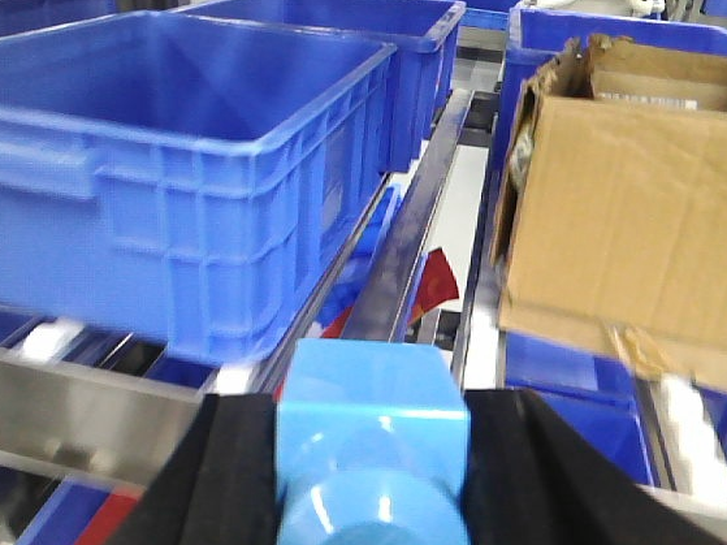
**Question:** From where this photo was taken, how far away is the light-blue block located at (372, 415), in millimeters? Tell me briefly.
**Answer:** In camera coordinates, the light-blue block located at (372, 415) has a depth of 99 millimetres.

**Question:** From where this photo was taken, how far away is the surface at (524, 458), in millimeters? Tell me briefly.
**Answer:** In camera coordinates, the surface at (524, 458) has a depth of 99 millimetres.

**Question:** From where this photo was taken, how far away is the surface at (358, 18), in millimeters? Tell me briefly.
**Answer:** In camera coordinates, the surface at (358, 18) has a depth of 1254 millimetres.

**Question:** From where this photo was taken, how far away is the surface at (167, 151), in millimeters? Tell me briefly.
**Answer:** In camera coordinates, the surface at (167, 151) has a depth of 375 millimetres.

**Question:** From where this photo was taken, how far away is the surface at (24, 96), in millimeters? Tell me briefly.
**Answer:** In camera coordinates, the surface at (24, 96) has a depth of 611 millimetres.

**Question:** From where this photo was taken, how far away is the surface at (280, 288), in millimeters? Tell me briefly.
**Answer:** In camera coordinates, the surface at (280, 288) has a depth of 465 millimetres.

